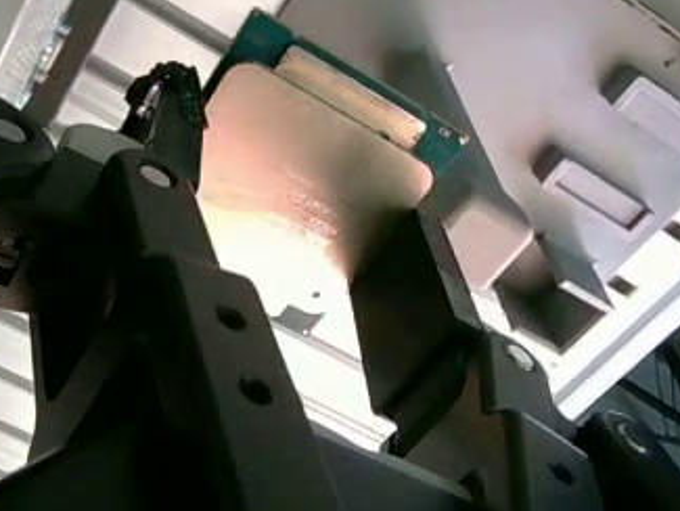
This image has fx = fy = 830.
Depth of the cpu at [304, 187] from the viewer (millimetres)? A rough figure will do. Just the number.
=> 153
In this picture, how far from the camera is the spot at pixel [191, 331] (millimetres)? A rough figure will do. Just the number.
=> 83
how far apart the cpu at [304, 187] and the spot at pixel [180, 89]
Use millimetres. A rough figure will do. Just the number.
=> 29
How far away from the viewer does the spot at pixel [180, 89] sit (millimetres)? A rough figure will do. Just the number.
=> 141
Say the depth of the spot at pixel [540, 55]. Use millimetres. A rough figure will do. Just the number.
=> 381
